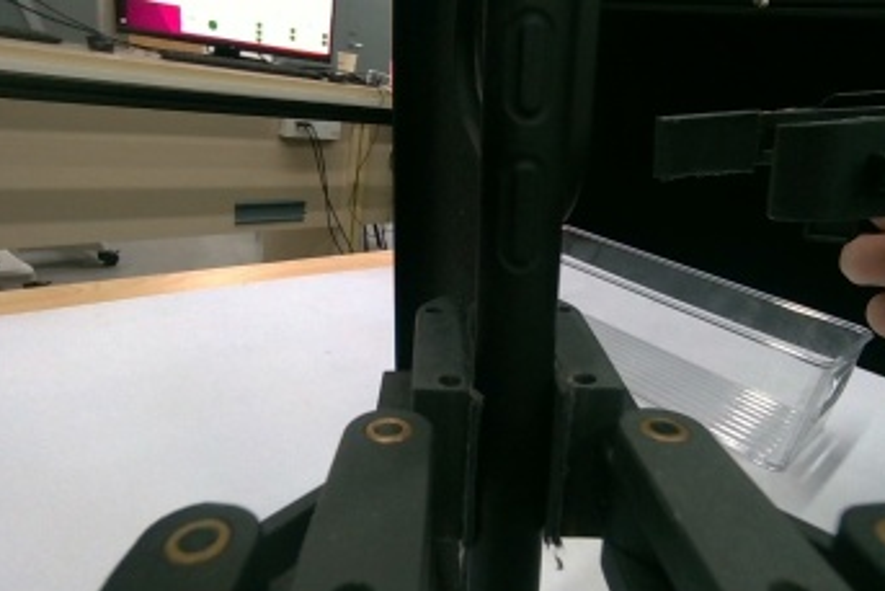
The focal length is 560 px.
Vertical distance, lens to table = 7.1 inches.
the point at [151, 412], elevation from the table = 0.0 inches.
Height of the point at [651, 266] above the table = 2.7 inches.
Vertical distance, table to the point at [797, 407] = 1.4 inches.
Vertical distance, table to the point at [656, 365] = 0.9 inches.
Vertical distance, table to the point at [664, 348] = 1.4 inches.
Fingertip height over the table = 5.3 inches.
